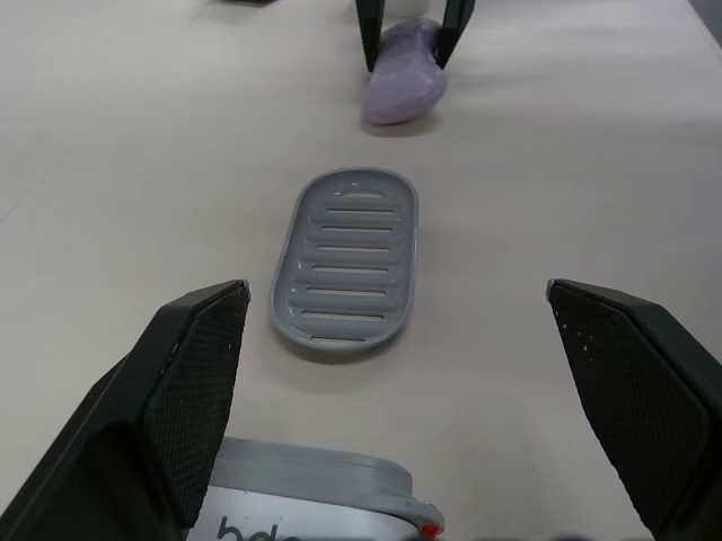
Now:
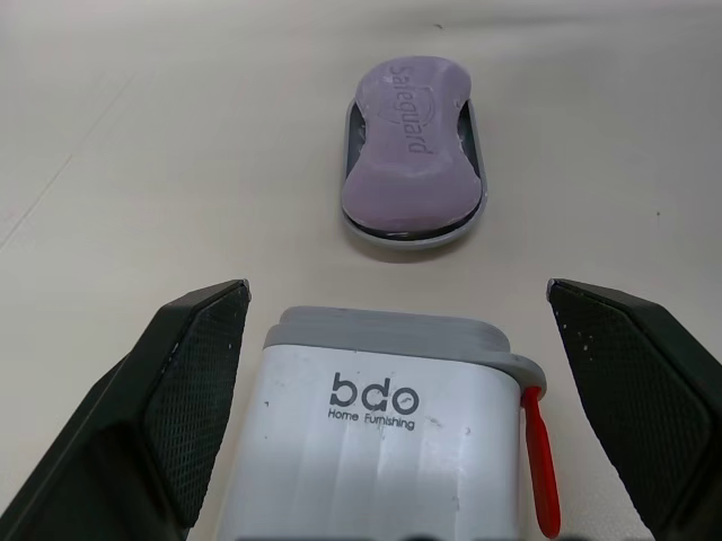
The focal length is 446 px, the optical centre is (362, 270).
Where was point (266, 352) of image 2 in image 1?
hidden
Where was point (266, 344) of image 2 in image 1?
hidden
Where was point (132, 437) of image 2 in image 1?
on the gripper
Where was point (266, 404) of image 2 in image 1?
hidden
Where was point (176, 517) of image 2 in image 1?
on the gripper
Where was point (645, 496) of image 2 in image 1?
on the gripper
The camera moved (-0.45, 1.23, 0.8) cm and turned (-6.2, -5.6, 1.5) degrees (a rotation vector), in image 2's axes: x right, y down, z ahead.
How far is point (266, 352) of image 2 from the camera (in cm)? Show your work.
In image 1: hidden, so can't triangulate
Estimated depth: about 10.7 cm
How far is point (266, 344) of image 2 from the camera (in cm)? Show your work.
In image 1: hidden, so can't triangulate
Estimated depth: about 11.0 cm
